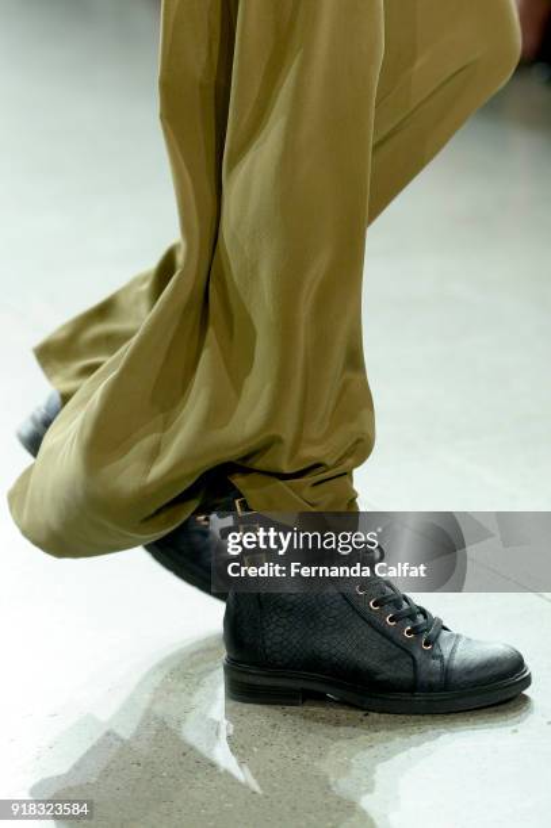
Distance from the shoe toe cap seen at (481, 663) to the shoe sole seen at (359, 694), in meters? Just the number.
0.11
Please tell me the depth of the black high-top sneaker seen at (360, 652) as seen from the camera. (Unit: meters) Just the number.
2.18
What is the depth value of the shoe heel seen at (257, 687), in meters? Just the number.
2.20
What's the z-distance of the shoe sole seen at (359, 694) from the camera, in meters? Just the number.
2.18
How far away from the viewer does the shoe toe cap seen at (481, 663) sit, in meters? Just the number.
2.18
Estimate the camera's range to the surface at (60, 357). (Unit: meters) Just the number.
2.47
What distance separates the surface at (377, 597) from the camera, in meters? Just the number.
2.18
